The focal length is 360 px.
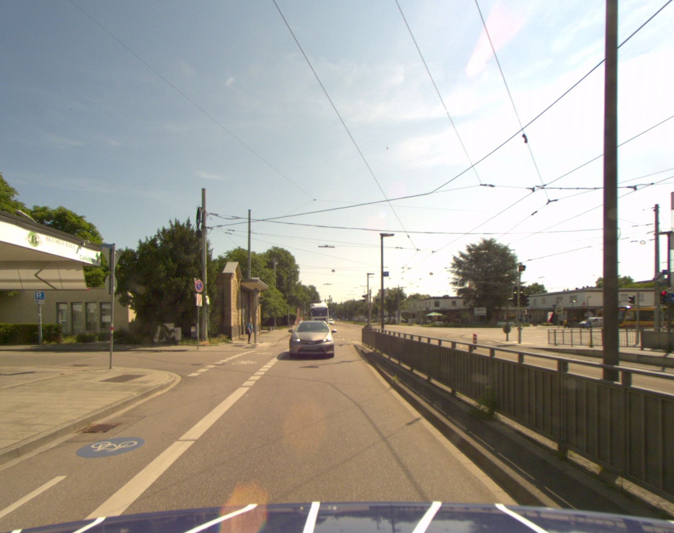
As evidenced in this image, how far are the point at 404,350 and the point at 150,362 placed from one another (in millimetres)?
9462

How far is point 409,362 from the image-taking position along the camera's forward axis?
30.3 feet

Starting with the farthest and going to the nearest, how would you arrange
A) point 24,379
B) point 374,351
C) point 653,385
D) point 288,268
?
point 288,268
point 374,351
point 653,385
point 24,379

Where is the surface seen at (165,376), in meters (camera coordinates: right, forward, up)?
(-5.18, 10.04, -3.28)

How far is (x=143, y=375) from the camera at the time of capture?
10079 mm

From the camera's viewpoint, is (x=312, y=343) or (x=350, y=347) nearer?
(x=312, y=343)

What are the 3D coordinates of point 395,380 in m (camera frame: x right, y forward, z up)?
(1.39, 8.39, -2.76)

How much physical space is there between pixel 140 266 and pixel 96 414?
563 inches

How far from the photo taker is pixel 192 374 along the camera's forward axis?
10.2 metres

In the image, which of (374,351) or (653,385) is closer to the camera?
(653,385)

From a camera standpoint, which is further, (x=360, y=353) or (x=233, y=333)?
(x=233, y=333)

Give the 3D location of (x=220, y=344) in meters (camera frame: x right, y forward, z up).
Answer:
(-6.77, 19.78, -4.48)

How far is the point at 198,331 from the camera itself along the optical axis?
1972 cm

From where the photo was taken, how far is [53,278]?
9.48 m

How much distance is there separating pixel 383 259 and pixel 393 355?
4.35 m

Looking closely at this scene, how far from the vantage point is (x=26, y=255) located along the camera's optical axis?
814cm

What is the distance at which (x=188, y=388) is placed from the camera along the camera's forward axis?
822 cm

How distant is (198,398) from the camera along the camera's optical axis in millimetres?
7282

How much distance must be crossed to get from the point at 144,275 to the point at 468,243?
72388 mm

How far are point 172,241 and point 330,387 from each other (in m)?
15.4

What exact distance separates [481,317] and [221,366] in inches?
3003

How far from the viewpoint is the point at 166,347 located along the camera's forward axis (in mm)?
17812

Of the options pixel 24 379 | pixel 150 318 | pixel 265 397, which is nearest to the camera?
pixel 265 397
